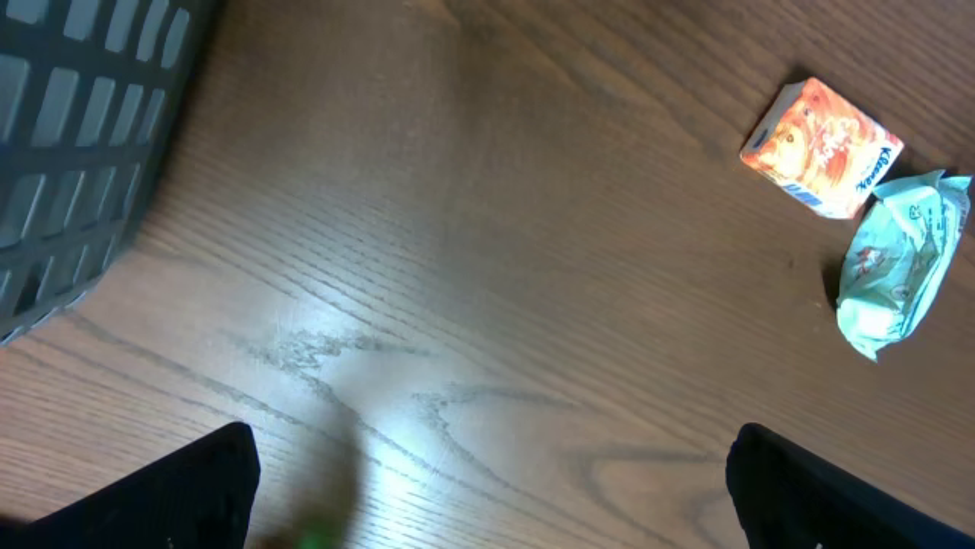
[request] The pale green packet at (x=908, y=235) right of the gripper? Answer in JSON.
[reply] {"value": true}
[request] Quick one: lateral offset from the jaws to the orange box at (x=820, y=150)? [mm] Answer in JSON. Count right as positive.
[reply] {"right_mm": 188}
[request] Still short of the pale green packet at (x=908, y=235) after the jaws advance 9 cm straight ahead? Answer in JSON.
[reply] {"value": true}
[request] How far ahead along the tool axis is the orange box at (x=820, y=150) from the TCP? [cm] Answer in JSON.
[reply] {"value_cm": 21.2}
